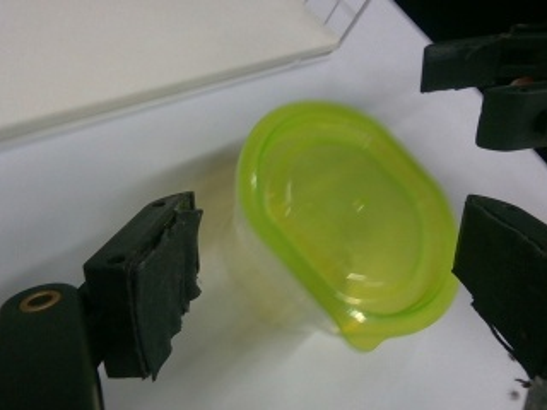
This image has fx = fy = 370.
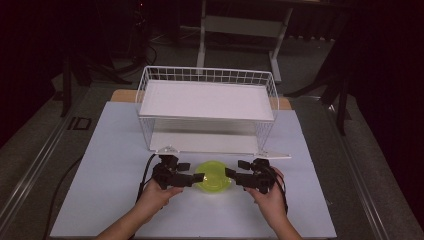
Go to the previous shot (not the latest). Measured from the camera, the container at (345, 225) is 15.0 centimetres away.
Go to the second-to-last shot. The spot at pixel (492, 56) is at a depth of 18.5 centimetres.
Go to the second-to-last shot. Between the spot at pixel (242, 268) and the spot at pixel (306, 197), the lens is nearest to the spot at pixel (306, 197).
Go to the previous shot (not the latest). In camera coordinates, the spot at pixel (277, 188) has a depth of 14.3 centimetres.
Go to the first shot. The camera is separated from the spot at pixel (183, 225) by 9.1 centimetres.
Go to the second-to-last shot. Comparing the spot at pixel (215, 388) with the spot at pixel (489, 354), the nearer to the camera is the spot at pixel (215, 388).
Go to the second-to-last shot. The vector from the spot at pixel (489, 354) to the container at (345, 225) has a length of 15.5 centimetres.
